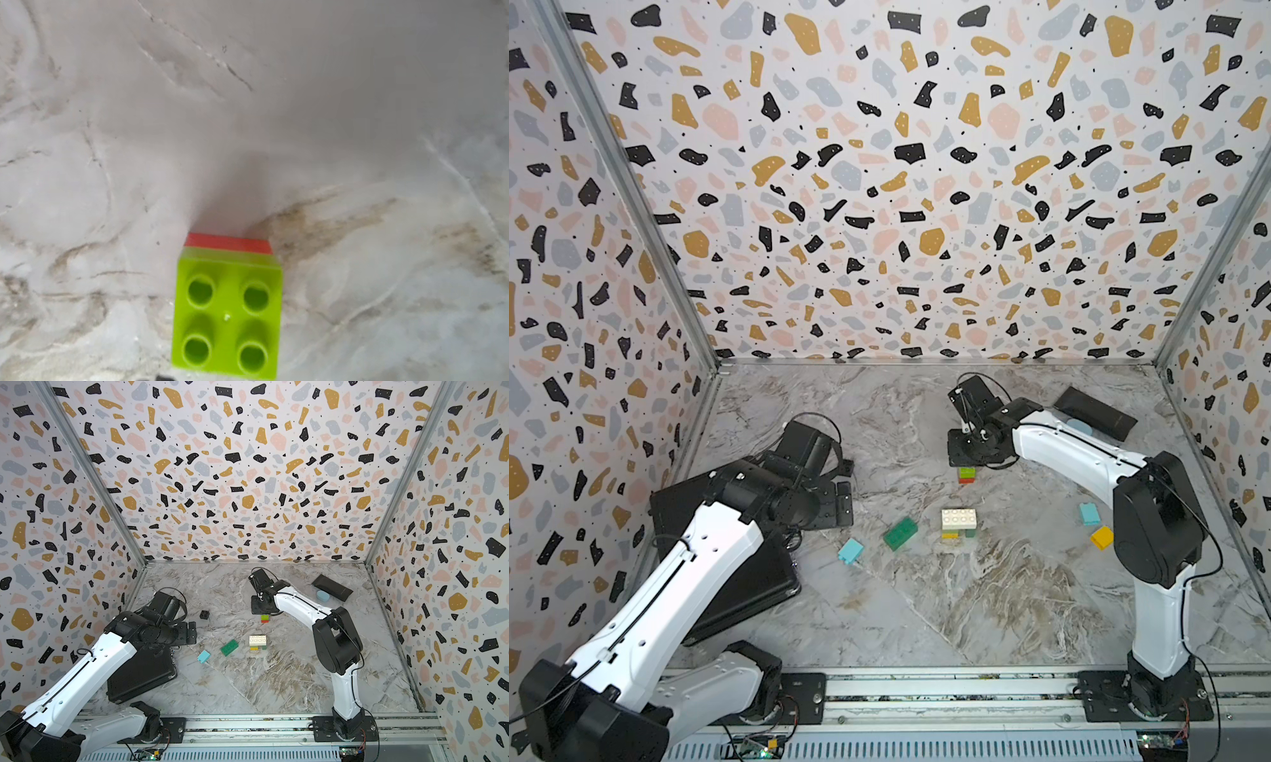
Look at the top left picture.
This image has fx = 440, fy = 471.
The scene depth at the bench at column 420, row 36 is 7 inches.
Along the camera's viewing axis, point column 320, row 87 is 7 inches out.
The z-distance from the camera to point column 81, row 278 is 7 inches.
